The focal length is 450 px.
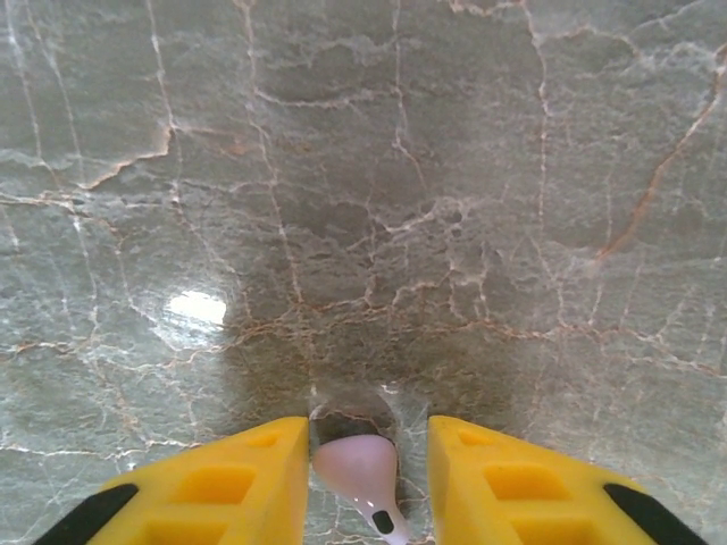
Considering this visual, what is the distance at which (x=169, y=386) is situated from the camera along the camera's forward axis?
0.089 m

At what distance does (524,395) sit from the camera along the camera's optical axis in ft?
0.292

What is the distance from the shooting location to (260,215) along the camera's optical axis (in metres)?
0.076

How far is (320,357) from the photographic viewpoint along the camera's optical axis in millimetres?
86

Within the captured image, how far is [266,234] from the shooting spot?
0.255 feet

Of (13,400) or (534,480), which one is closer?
(534,480)

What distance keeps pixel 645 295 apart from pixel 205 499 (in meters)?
0.084

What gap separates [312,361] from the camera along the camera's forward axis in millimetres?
87

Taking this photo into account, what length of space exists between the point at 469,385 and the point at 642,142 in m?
0.053

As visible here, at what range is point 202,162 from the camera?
73mm

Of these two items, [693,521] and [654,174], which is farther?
[693,521]

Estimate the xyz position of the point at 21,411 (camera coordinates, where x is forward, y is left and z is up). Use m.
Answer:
(0.092, 0.073, -0.030)

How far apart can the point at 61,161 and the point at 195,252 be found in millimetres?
26

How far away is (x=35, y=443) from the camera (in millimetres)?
95

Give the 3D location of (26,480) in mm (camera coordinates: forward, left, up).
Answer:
(99, 77, -48)

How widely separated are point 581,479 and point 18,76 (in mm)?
105

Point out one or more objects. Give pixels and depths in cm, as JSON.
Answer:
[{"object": "pale lilac earbud", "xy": [354, 468], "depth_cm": 8.6}, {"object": "table", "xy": [364, 170], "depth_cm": 7.4}]
